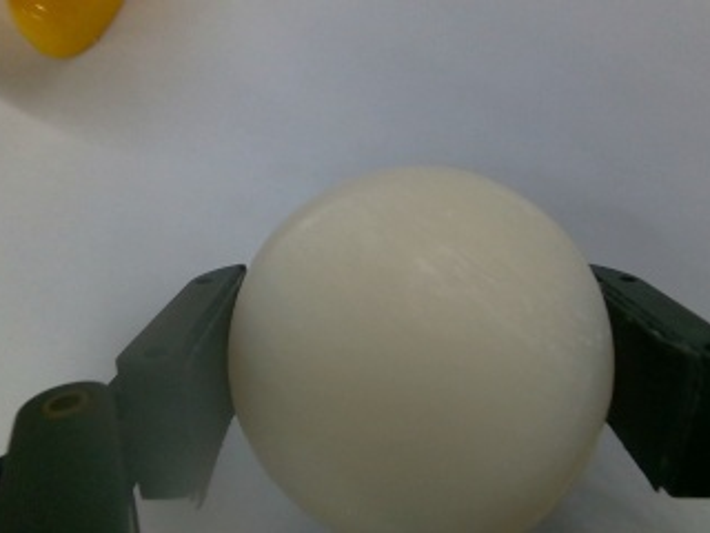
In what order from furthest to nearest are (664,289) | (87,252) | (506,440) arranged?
(87,252), (664,289), (506,440)

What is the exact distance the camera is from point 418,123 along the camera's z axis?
149 millimetres

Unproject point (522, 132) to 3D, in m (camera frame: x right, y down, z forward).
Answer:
(0.051, -0.041, 0.145)

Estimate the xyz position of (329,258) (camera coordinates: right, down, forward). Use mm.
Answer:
(-4, -1, 76)

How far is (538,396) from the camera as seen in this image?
71mm

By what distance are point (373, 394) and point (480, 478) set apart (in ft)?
0.065

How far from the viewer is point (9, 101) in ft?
0.553

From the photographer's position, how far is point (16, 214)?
15.7 centimetres

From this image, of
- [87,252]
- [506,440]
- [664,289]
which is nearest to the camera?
[506,440]

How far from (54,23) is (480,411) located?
179 mm

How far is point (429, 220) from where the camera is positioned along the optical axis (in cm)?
7.6

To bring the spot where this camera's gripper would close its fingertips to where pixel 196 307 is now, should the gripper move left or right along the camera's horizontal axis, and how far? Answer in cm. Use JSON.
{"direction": "left", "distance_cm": 3.8}

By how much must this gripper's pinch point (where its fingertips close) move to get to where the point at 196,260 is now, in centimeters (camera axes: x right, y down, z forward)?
(-5.9, -0.8, 3.4)

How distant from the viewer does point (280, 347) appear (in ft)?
0.251

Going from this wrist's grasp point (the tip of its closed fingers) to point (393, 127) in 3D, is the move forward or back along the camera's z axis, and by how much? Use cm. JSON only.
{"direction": "forward", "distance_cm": 3.8}

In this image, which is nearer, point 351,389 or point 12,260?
point 351,389

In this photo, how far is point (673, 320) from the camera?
2.85 inches

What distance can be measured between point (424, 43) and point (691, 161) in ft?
0.289

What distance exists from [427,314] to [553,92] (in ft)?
0.358

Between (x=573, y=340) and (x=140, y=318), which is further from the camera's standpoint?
(x=140, y=318)

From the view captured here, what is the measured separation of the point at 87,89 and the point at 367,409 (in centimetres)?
15.5

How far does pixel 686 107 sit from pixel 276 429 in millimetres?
148

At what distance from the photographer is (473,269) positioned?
0.242 feet

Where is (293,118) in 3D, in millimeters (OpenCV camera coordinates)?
(-19, -47, 155)

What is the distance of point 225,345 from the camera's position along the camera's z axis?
0.271ft

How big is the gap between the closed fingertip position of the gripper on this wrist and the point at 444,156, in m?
0.054

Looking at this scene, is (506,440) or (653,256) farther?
(653,256)
